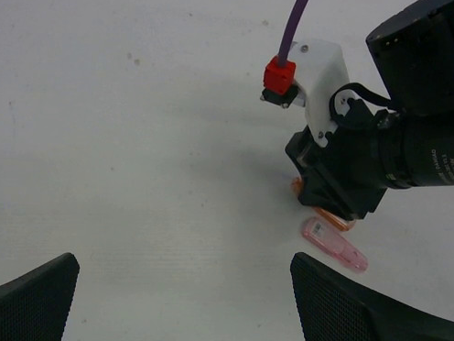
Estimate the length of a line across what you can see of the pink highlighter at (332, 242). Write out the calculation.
True span: about 8.6 cm
Opposite edges: (305, 223), (366, 266)
Apparent span = sqrt((366 - 305)^2 + (266 - 223)^2) = 75 px
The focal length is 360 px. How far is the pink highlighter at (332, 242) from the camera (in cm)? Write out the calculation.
Depth = focal length * true span / apparent span = 360 * 8.6 / 75 = 41.3 cm
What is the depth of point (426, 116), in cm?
23.3
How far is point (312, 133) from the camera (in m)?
0.283
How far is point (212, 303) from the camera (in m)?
0.364
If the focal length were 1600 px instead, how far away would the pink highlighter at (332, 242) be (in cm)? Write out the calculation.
Depth = focal length * true span / apparent span = 1600 * 8.6 / 75 = 183.5 cm
